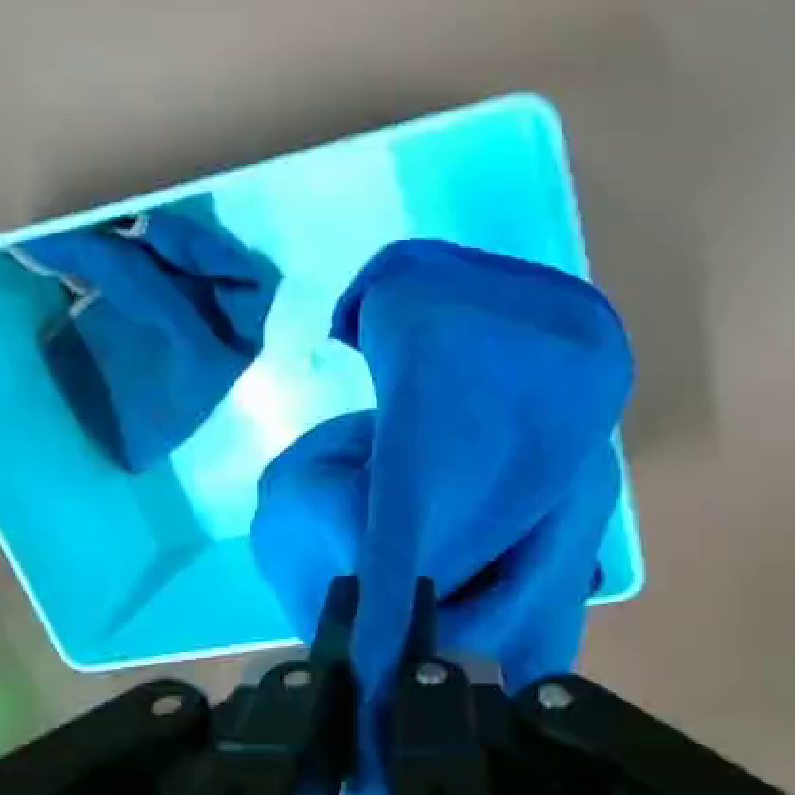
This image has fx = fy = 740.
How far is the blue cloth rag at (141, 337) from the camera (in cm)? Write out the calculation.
Real span ≈ 13.5 cm
Edges: (51, 367), (270, 296)
Apparent span = sqrt((270 - 51)^2 + (367 - 296)^2) = 230 px
Depth = focal length * real span / apparent span = 740 * 13.5 / 230 = 43.4 cm
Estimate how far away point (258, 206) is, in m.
0.405
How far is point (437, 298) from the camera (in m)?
0.174
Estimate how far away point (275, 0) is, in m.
0.367
